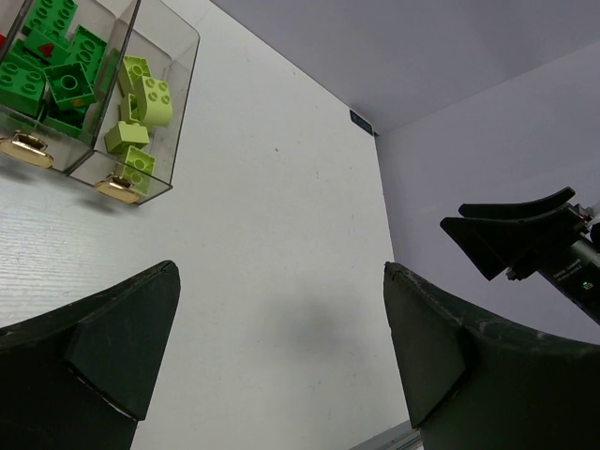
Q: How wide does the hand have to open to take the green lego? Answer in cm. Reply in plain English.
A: To grasp the green lego, the gripper must open about 3.3 cm.
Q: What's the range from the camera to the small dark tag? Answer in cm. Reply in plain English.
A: In this image, the depth of the small dark tag is roughly 92.5 cm.
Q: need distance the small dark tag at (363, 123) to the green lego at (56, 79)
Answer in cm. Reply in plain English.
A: The small dark tag and the green lego sit about 72.6 cm from each other.
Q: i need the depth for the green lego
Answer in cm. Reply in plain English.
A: Relative to the camera, the green lego sits at a depth of 32.6 cm.
